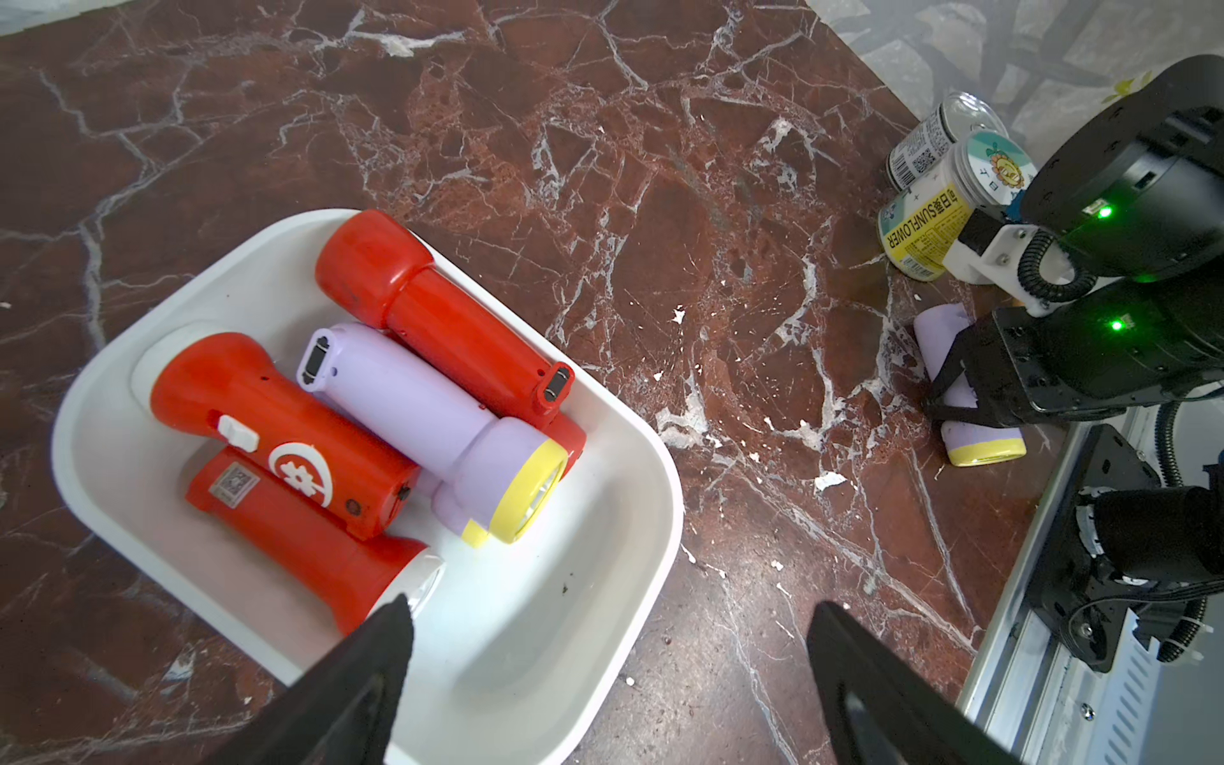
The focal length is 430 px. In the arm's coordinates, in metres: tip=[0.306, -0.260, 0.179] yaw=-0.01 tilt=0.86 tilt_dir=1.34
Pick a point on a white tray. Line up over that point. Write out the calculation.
White tray: pixel (529, 630)
Spot straight below the gripper: (538, 581)
Gap right in the picture ≈ -0.004 m
Gap up in the picture ≈ -0.023 m
Picture right, in the arm's axes = (cos(yaw), sin(yaw)) = (cos(-0.01), sin(-0.01)) = (1.000, -0.010)
Picture up, in the arm's axes = (-sin(yaw), cos(yaw)) = (0.010, 1.000)
Move = gap right · picture right + gap up · picture up = -0.004 · (1.000, -0.010) + (-0.023) · (0.010, 1.000) = (-0.004, -0.023) m
New position = tip + move = (0.306, -0.260) + (-0.004, -0.023) = (0.302, -0.283) m
Distance to move = √((-0.004)² + (-0.023)²) = 0.023 m
Lined up already (within 0.02 m)? 0.023 ≥ 0.02, so no
